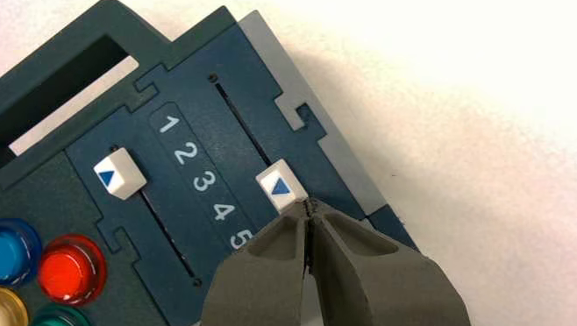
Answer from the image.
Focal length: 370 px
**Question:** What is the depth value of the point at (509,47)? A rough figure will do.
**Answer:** 22 cm

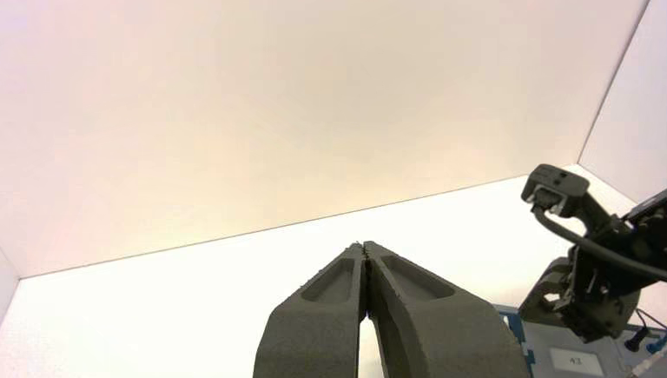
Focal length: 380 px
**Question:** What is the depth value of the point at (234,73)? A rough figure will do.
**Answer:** 52 cm

